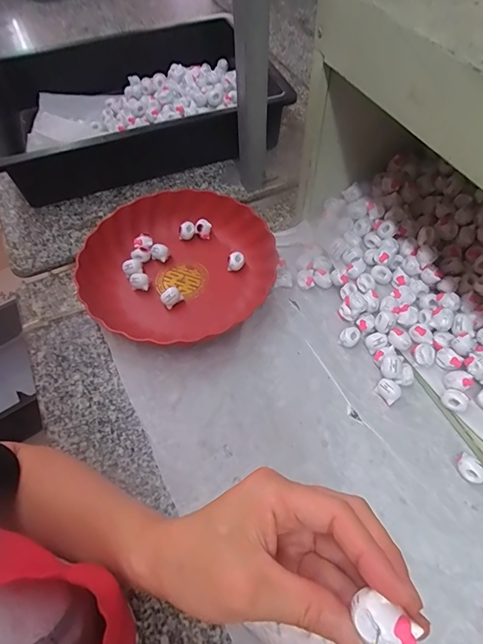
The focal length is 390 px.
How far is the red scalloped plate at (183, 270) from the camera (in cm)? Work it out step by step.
Edges: (74, 267), (277, 266)
Real span ≈ 26.7 cm
Span in the image = √((277 − 74)² + (267 − 266)²) = 203 px
Depth = focal length × real span ÷ span in the image = 390 × 26.7 ÷ 203 = 51.3 cm
